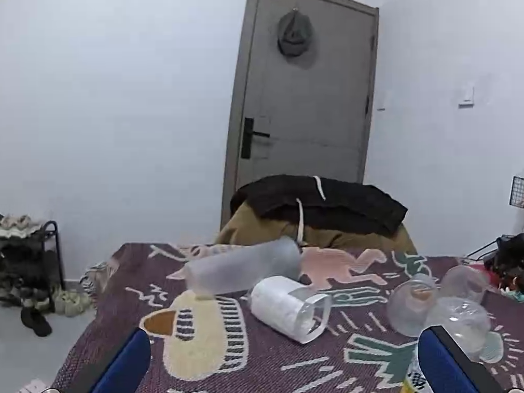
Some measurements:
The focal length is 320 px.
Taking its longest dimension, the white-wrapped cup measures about 11.4 cm.
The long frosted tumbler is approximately 7.0 cm in width.
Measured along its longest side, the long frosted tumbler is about 19.5 cm.
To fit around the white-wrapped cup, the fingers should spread 7.0 cm.
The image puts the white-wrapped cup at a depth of 38.6 cm.
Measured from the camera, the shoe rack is 134.0 cm away.
